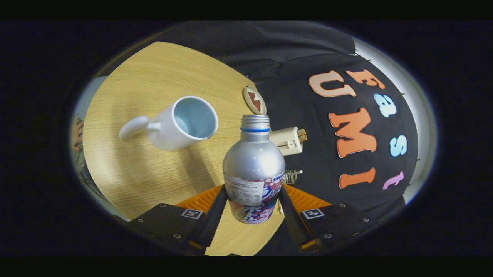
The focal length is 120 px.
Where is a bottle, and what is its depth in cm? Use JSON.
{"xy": [254, 169], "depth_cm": 10.6}
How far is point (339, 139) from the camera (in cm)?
64.8
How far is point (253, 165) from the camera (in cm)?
10.6
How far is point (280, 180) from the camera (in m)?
0.119
